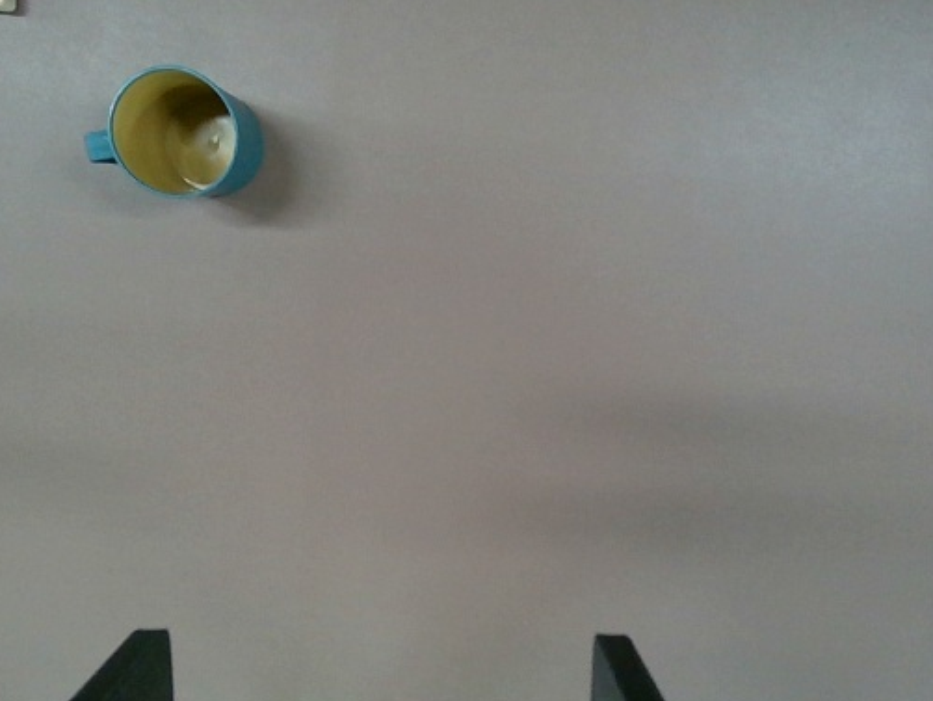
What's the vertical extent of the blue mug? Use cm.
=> It stands 9.1 centimeters high.
